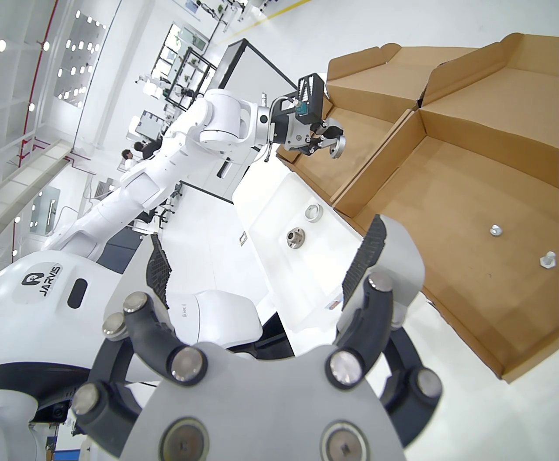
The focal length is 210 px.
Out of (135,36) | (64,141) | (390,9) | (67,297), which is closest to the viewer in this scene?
(67,297)

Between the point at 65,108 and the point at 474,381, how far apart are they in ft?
23.910

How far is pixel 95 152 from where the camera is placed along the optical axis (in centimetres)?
521.3

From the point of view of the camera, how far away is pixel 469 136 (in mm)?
279

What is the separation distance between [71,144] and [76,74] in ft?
5.380

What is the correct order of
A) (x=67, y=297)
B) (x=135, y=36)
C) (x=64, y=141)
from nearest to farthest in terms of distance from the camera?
(x=67, y=297) < (x=135, y=36) < (x=64, y=141)

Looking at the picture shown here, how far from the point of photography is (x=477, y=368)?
0.741ft

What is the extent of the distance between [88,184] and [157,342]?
6925 millimetres

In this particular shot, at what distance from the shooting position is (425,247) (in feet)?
1.028

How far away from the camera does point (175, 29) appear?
450.8cm

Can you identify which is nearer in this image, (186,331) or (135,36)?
(186,331)

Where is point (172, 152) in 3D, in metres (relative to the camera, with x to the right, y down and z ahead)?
(-0.194, -0.147, 0.428)

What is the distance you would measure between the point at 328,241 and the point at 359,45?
6.592 feet

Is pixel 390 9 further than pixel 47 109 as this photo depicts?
No

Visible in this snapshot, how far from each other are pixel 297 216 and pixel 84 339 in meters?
0.513

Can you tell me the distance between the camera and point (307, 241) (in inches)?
20.57

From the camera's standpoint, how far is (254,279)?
5.970 feet

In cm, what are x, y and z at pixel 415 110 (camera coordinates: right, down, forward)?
(26.0, -20.0, 34.4)

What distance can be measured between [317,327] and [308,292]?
0.074m

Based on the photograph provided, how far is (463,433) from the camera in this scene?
21.3cm

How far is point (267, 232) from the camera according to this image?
64.5 centimetres

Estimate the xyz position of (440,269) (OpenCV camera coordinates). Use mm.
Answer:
(253, 65, 289)

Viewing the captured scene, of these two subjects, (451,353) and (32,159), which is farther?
(32,159)
